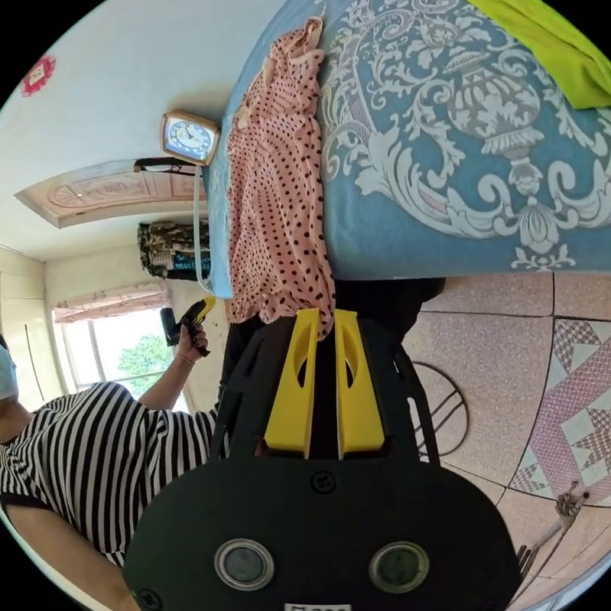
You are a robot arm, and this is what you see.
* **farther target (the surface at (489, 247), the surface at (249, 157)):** The surface at (249, 157).
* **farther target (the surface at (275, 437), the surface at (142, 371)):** The surface at (142, 371).
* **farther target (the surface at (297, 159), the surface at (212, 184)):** The surface at (212, 184).
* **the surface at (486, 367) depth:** 42.4cm.
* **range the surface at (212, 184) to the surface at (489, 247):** 118.5cm.
